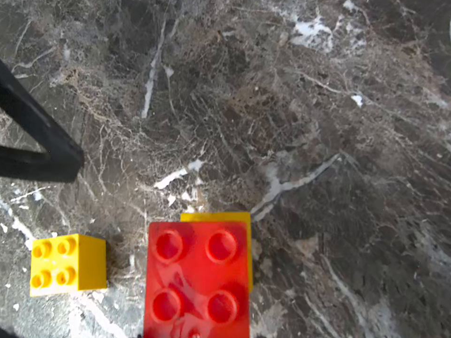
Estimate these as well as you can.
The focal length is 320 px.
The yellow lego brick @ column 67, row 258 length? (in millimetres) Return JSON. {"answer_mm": 46}
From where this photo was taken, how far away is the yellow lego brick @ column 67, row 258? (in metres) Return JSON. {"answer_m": 0.192}
